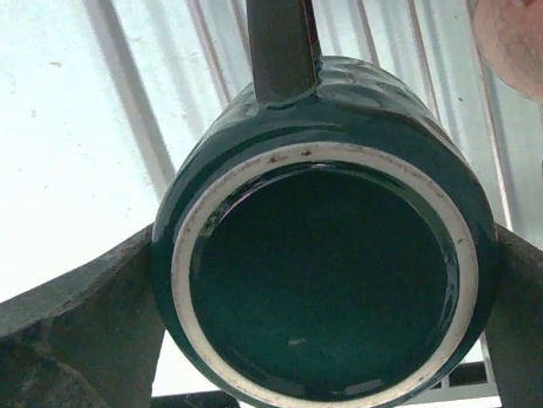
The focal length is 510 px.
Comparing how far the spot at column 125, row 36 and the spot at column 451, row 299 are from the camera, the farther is the spot at column 125, row 36.
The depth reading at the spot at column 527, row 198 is 0.26m.
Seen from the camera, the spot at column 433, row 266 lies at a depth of 0.11m.
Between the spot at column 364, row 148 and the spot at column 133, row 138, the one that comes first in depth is the spot at column 364, row 148.
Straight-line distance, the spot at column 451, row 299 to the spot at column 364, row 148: 0.04m.
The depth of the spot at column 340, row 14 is 0.26m.
